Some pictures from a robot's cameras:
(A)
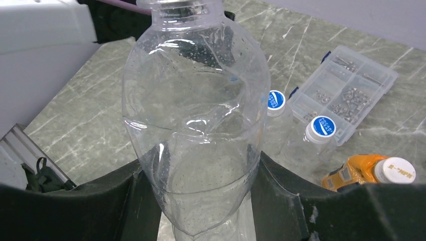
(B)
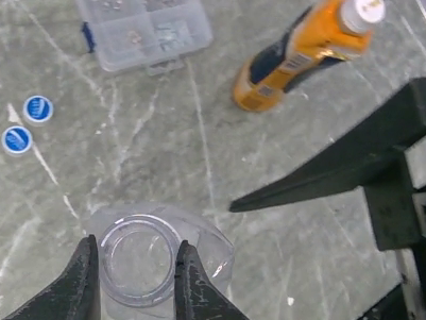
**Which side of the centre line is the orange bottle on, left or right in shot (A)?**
right

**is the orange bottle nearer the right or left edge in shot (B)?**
right

